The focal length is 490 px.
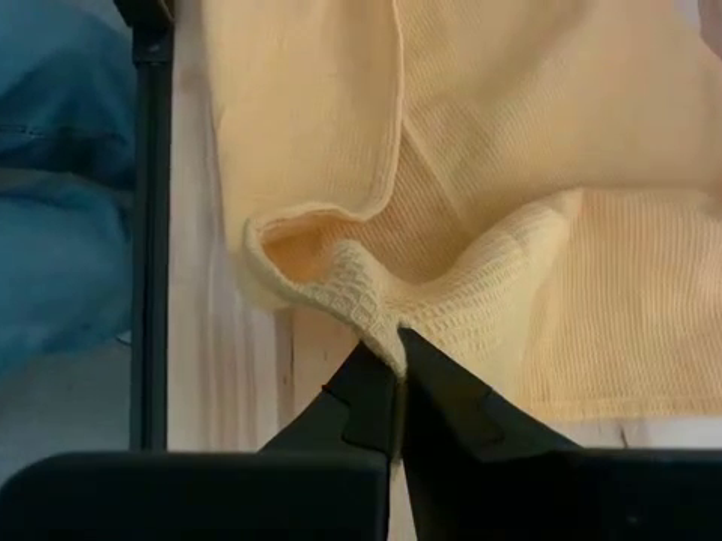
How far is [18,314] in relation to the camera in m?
0.44

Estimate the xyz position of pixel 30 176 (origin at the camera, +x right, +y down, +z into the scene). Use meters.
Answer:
(-0.394, -0.112, 0.576)

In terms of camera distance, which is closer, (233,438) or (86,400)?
(233,438)

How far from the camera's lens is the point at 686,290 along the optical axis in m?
0.29

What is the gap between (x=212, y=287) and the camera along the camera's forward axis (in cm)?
29.3

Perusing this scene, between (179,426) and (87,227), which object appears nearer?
(179,426)

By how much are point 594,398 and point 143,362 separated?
26.6 cm

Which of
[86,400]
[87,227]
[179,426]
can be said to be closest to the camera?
[179,426]

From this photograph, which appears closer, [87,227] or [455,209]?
[455,209]

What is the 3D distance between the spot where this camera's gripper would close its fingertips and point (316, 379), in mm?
193

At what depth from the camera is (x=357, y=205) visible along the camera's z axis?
0.960 ft

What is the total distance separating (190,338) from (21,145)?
1.308 ft

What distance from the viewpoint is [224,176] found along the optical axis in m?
0.28

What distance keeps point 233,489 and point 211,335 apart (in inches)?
10.54

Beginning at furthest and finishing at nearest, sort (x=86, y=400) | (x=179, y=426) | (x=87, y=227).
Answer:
(x=86, y=400) → (x=87, y=227) → (x=179, y=426)

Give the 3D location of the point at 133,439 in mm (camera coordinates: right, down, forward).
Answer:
(-128, 95, 273)

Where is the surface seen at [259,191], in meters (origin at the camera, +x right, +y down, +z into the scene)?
(-0.060, -0.047, 0.288)

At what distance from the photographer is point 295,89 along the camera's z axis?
30.6 cm

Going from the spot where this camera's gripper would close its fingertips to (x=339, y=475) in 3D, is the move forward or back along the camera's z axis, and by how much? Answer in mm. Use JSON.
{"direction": "back", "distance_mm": 75}

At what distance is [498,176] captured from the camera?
1.007 feet

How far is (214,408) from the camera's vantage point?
28.3cm

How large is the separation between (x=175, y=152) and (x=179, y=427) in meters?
0.17

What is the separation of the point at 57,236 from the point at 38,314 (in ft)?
0.25

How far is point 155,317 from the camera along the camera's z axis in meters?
0.28

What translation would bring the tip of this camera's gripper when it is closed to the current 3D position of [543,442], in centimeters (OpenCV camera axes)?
(1.2, 0.2, -4.9)

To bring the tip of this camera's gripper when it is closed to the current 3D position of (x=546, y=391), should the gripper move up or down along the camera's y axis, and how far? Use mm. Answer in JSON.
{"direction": "down", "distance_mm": 52}

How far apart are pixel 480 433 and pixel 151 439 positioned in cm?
26.3
